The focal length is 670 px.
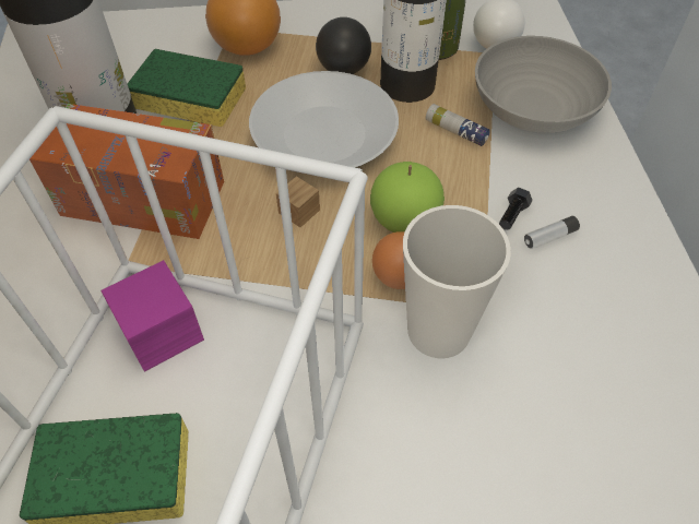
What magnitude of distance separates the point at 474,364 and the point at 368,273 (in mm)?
120

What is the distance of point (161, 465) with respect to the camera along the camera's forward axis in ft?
1.457

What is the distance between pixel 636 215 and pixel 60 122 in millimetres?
489

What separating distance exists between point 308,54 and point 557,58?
0.897 ft

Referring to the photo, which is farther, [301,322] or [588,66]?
[588,66]

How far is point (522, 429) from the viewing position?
0.491 m

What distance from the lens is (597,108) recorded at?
0.639 metres

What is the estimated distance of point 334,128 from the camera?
67.7cm

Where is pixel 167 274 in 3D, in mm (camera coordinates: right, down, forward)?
(-139, 10, 511)

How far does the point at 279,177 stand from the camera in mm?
419

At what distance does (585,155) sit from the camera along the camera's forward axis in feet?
2.164

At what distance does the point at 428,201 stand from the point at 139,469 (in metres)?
0.302

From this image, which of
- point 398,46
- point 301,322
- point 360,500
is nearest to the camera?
point 301,322

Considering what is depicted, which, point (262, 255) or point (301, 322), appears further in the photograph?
point (262, 255)

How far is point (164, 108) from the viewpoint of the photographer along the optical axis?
2.247ft

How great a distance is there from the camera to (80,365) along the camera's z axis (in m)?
0.524

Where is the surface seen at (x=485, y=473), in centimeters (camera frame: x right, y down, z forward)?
(9.6, 15.0, 47.2)
